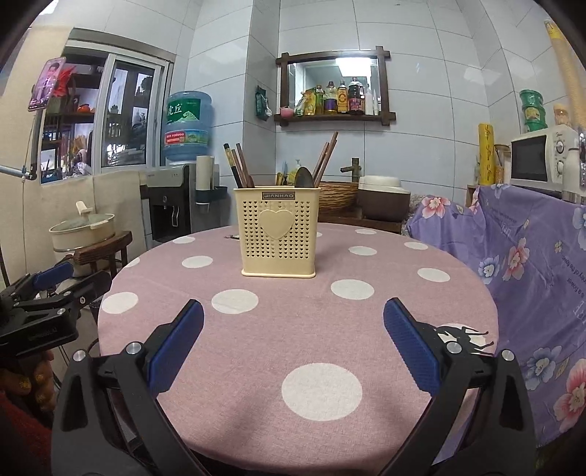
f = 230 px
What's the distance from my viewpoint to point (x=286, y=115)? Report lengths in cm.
Roughly 129.3cm from the viewpoint.
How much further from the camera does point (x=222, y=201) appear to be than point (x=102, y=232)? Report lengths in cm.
That's about 69.9cm.
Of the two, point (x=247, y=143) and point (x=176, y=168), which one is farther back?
Point (x=247, y=143) is the more distant one.
